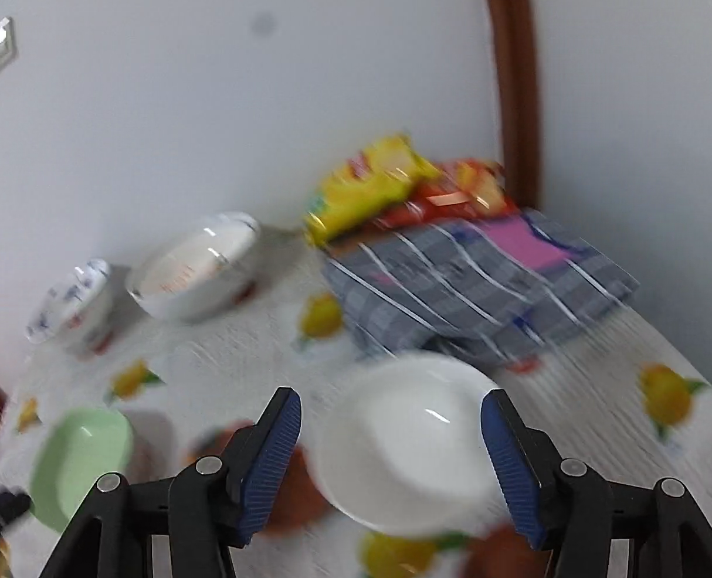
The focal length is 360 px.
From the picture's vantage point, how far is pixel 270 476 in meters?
0.077

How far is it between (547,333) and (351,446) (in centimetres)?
18.6

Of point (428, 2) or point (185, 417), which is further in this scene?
point (428, 2)

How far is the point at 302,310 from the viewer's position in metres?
0.394

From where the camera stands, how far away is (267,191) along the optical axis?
1.746 ft

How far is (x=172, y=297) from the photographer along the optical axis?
365mm

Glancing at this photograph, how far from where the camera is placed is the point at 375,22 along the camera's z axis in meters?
0.431

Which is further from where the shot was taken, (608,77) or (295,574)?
(608,77)

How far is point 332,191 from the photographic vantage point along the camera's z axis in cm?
46.1

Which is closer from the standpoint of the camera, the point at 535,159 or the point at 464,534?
the point at 464,534

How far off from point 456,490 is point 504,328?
0.470ft

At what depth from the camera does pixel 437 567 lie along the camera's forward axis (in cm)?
17.1

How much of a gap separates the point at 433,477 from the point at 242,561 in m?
0.153

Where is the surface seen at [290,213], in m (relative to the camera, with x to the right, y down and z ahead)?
(-0.105, -0.120, 0.557)

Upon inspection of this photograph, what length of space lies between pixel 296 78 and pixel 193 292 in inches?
12.93

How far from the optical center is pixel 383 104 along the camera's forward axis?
1.650 feet

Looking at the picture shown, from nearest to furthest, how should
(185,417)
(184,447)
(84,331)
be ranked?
(184,447) → (185,417) → (84,331)

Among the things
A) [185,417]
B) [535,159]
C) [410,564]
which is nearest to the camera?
[410,564]

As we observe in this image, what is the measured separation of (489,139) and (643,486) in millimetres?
574

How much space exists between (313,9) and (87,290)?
22.07 inches

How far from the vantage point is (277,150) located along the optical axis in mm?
504

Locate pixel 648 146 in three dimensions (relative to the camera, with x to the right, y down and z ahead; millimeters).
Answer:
(350, -181, 308)

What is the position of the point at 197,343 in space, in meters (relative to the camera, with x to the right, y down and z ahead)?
(-0.185, 0.061, 0.389)
